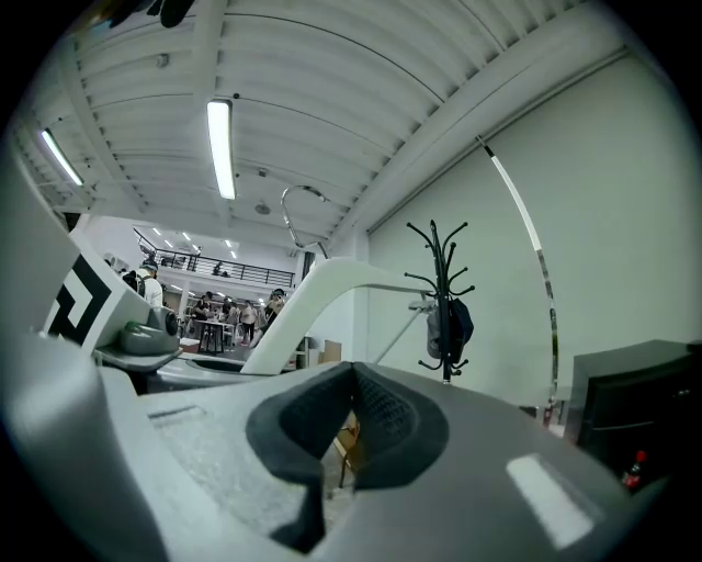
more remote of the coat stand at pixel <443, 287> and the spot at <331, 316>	the spot at <331, 316>
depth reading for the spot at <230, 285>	3.62 meters
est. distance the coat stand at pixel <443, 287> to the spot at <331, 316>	2.18 meters
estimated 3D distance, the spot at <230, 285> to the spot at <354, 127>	4.22 meters
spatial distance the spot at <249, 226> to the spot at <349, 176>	2.02 meters
